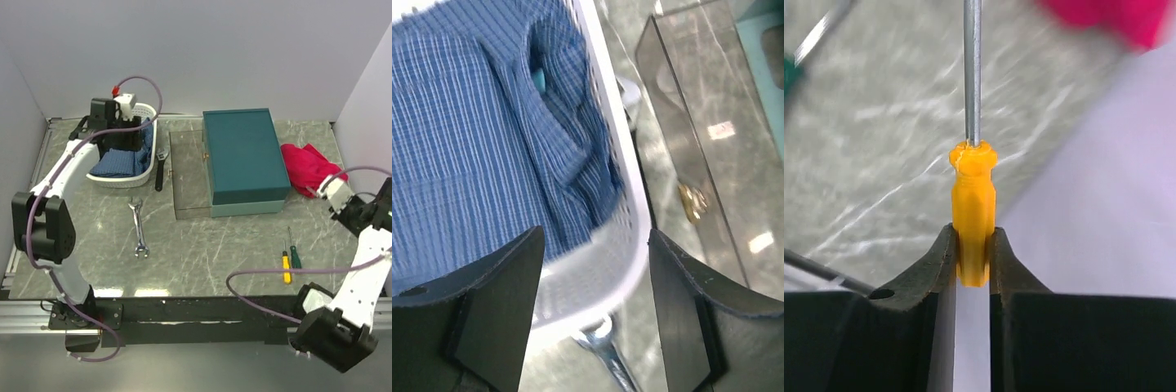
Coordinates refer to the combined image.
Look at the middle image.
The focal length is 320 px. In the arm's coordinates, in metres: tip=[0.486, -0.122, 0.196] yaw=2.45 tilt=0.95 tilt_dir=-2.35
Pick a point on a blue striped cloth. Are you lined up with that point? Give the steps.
Blue striped cloth: at (455, 139)
Spot straight below the gripper: (582, 227)
Offset right in the image ≈ -0.108 m
Offset up in the image ≈ 0.072 m
Image right, in the arm's axes = (cos(yaw), sin(yaw)) = (cos(2.45), sin(2.45)) = (-0.770, 0.638)
Image up, in the arm's axes = (-sin(yaw), cos(yaw)) = (-0.638, -0.770)
Move = offset right × image right + offset up × image up = -0.108 × (-0.770, 0.638) + 0.072 × (-0.638, -0.770) = (0.037, -0.124) m
Target = tip + move = (0.486, -0.122) + (0.037, -0.124) = (0.523, -0.246) m
Length of the move = √(0.037² + (-0.124)²) = 0.129 m
Lined up (within 0.02 m)? 0.129 ≥ 0.02, so no
